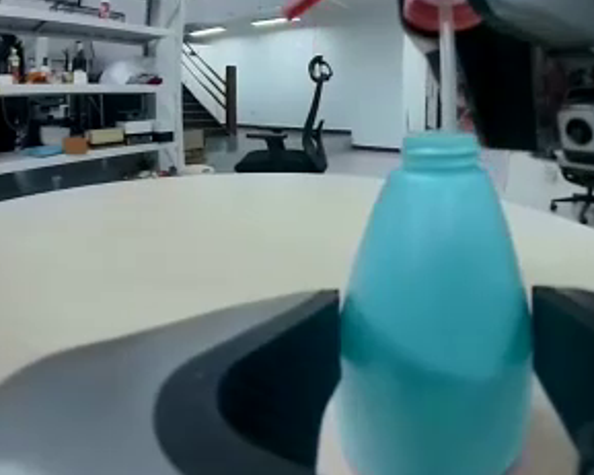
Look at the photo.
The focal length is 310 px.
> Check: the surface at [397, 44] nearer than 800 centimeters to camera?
yes
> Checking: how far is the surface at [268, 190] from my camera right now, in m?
0.601
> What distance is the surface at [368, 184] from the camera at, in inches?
23.0
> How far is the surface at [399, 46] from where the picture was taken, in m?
4.122
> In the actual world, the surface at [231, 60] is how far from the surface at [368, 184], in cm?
672.7
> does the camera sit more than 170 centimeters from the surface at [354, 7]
yes
